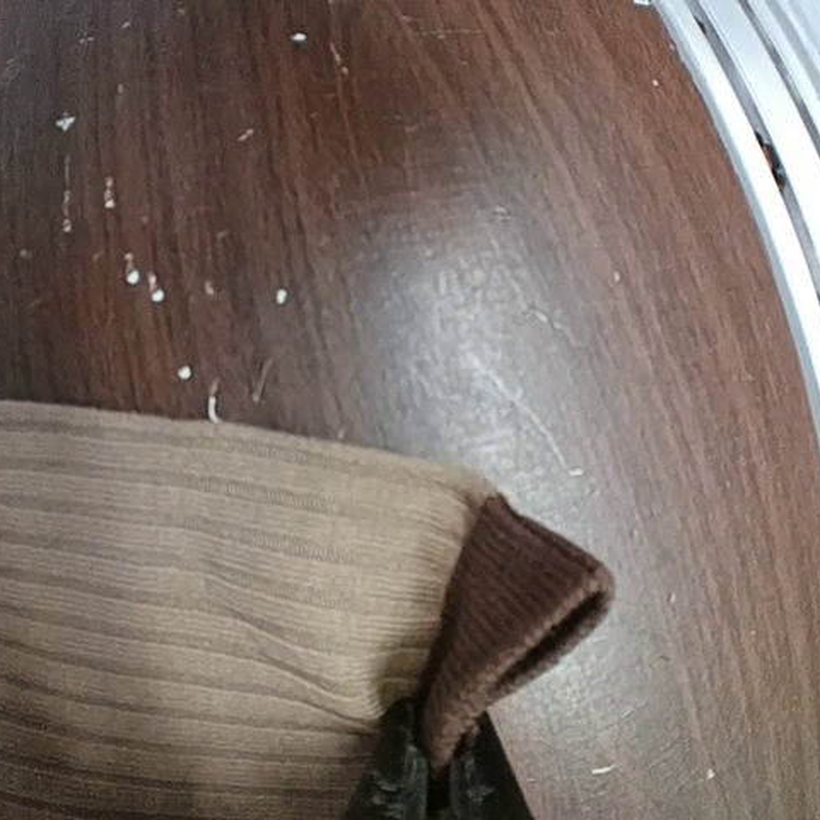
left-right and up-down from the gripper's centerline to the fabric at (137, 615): 0.051m left and 0.023m up
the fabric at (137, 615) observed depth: 0.085m
